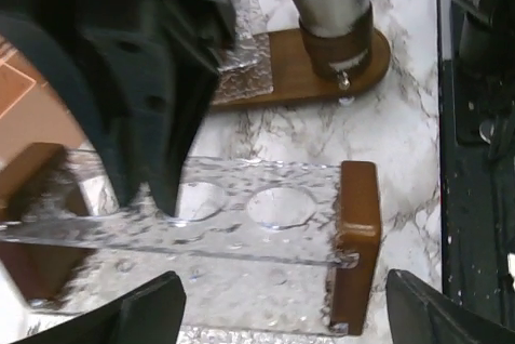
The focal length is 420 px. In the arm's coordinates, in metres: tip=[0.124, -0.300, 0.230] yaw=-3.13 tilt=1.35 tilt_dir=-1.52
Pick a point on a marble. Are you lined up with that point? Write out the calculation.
Marble: at (388, 129)
Spot straight below the gripper: (322, 335)
Error right in the image ≈ 0.055 m
Error up in the image ≈ 0.229 m
Image right, in the arm's axes = (cos(yaw), sin(yaw)) = (cos(-3.13), sin(-3.13)) = (-1.000, -0.012)
Image up, in the arm's axes = (-sin(yaw), cos(yaw)) = (0.012, -1.000)
Move = error right · image right + error up · image up = 0.055 · (-1.000, -0.012) + 0.229 · (0.012, -1.000) = (-0.052, -0.230) m
New position = tip + move = (0.124, -0.300) + (-0.052, -0.230) = (0.072, -0.530) m
Distance to move = √((-0.052)² + (-0.230)²) = 0.236 m
Lined up (within 0.02 m)? 0.236 ≥ 0.02, so no
